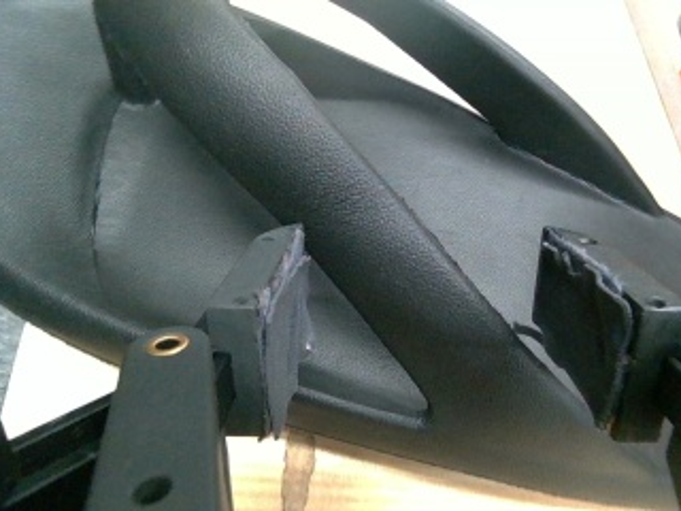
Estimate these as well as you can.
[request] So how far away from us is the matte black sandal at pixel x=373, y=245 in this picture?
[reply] 9.5 cm
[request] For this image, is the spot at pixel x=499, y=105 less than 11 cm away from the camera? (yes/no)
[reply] no
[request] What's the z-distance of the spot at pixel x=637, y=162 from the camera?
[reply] 18.4 cm
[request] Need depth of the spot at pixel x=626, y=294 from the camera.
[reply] 7.2 cm
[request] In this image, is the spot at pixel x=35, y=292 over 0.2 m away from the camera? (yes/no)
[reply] no
